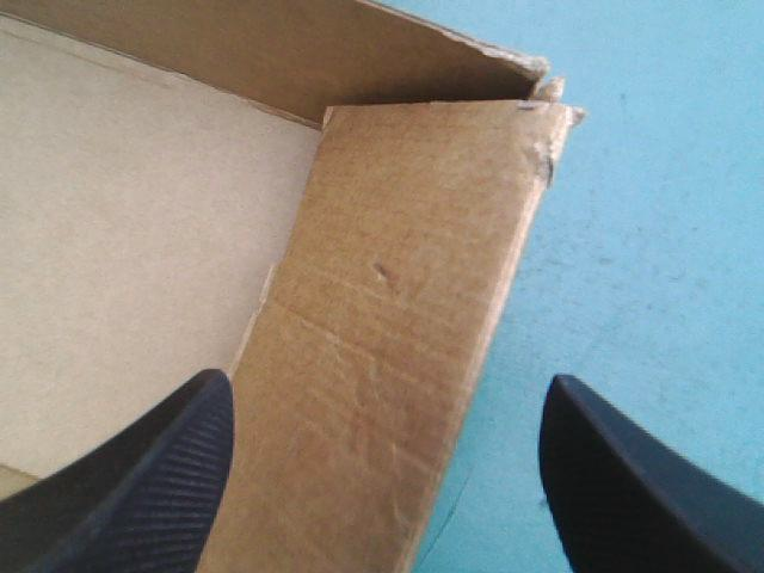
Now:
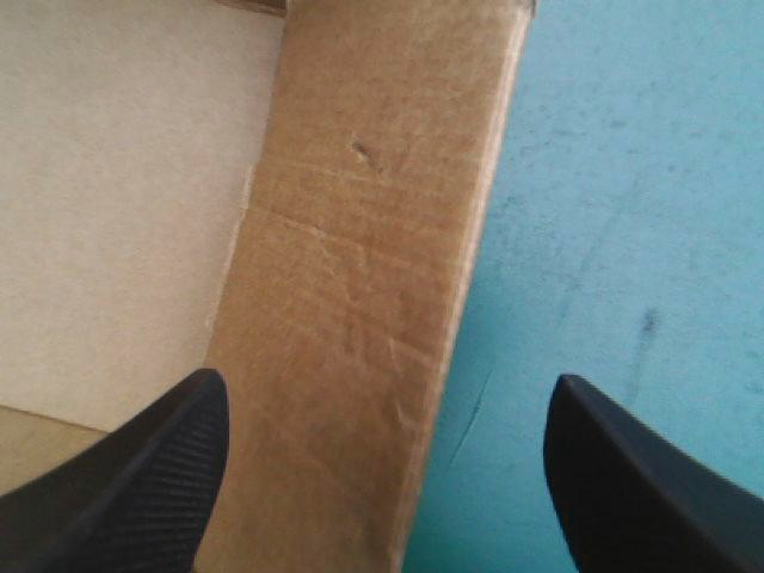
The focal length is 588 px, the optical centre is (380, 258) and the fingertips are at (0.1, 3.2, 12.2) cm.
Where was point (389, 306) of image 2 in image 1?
[394, 416]
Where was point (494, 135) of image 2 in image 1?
[504, 282]
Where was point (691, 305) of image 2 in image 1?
[657, 435]
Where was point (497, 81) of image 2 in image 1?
[511, 237]
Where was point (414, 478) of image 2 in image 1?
[404, 568]
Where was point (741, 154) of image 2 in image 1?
[713, 301]
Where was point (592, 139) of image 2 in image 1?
[581, 271]
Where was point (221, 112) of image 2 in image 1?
[243, 206]
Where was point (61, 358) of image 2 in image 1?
[57, 421]
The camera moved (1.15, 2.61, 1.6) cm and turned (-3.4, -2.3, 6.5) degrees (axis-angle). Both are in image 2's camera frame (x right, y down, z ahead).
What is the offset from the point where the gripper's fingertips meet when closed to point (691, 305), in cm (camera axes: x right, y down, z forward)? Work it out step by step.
Same point in image 1: (657, 435)
Lens distortion: small
Corrected for the turn = (657, 435) rotated by (3.4, 2.3, -6.5) degrees = (699, 367)
Disparity in y = 367 − 305 = 62 px
Pixels from centre = 367 − 258 = 109 px
Depth = (focal length × move down − pixels from centre × move ahead) ÷ disparity = (588 × 2.61 − 109 × 1.6) ÷ 62 = (1534.68 − 174.4) ÷ 62 = 1360.28 ÷ 62 = 21.9 cm
Right of the camera = (x − centre x) × depth ÷ focal length = (691 − 380) × 21.9 ÷ 588 = 11.6 cm
Down from the camera = (y − centre y) × depth ÷ focal length = (305 − 258) × 21.9 ÷ 588 = 1.8 cm
Offset = (right, down, depth) − fingertips = (11.6, 1.8, 21.9) − (0.1, 3.2, 12.2) = (11.5, -1.4, 9.7) cm
Between the fingers? no
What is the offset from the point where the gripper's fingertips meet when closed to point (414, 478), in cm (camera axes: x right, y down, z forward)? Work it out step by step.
Same point in image 1: (404, 568)
Lens distortion: small
Corrected for the turn = (404, 568) rotated by (3.4, 2.3, -6.5) degrees = (459, 520)
Disparity in x = 459 − 414 = 45 px
Pixels from centre = 459 − 380 = 79 px
Depth = (focal length × move right − pixels from centre × move ahead) ÷ disparity = (588 × 1.15 − 79 × 1.6) ÷ 45 = (676.2 − 126.4) ÷ 45 = 549.8 ÷ 45 = 12.2 cm
Right of the camera = (x − centre x) × depth ÷ focal length = (414 − 380) × 12.2 ÷ 588 = 0.7 cm
Down from the camera = (y − centre y) × depth ÷ focal length = (478 − 258) × 12.2 ÷ 588 = 4.6 cm
Offset = (right, down, depth) − fingertips = (0.7, 4.6, 12.2) − (0.1, 3.2, 12.2) = (0.6, 1.4, 0.0) cm
Between the fingers? maybe
